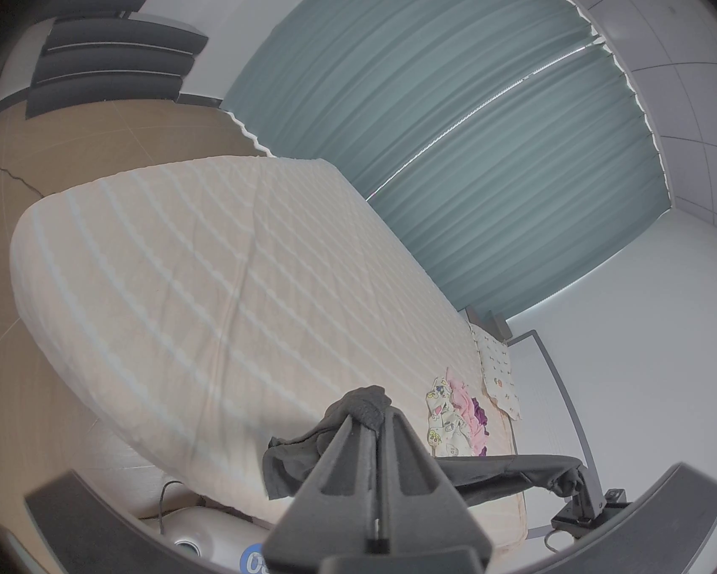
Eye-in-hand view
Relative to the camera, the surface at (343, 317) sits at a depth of 58.0 cm.
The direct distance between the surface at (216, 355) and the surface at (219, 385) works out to 4.8 cm.
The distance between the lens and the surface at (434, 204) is 155.4 cm.
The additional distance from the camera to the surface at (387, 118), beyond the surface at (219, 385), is 105.9 cm.
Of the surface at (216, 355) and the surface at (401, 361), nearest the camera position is the surface at (216, 355).
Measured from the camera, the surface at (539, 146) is 110.9 cm away.
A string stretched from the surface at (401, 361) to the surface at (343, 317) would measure 24.7 cm.
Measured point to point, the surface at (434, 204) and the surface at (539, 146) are 92.8 cm apart.
